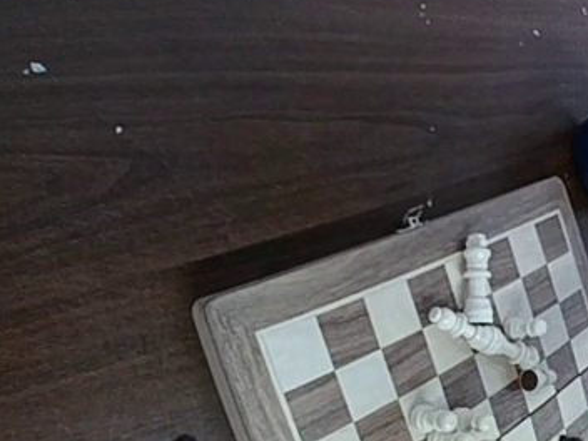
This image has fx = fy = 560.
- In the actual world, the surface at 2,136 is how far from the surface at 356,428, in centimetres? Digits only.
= 23.1
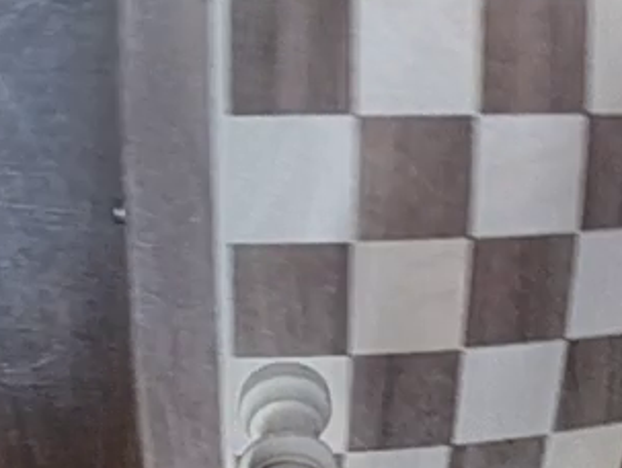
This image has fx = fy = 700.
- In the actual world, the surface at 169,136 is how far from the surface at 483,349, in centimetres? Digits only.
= 9.8
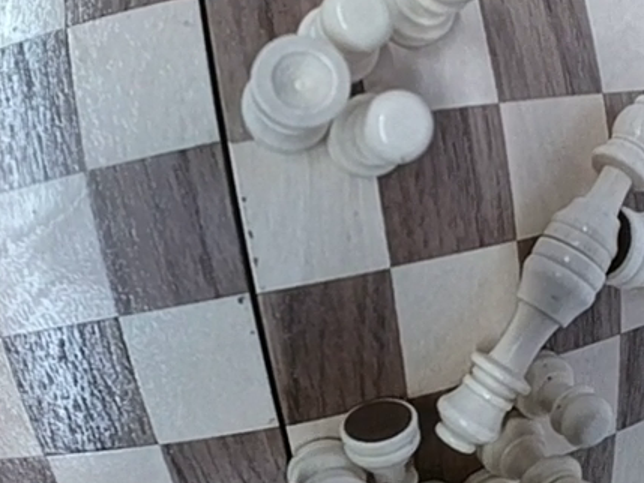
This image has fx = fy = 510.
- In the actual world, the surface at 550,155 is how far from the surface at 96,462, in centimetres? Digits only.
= 12.6
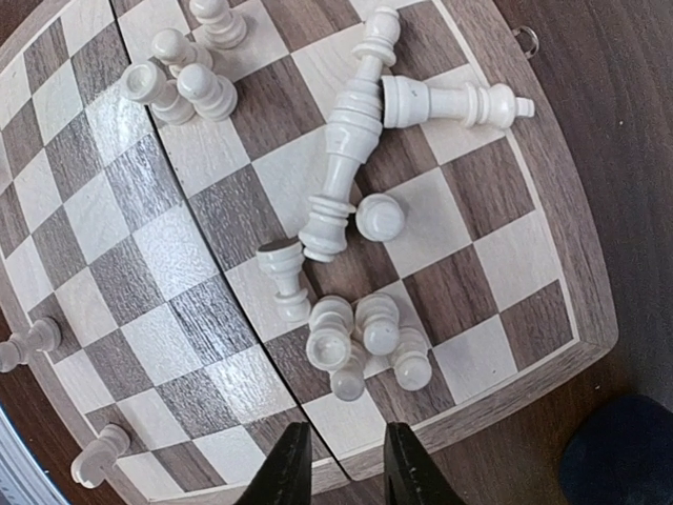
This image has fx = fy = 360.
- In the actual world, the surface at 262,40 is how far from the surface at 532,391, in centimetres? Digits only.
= 18.2
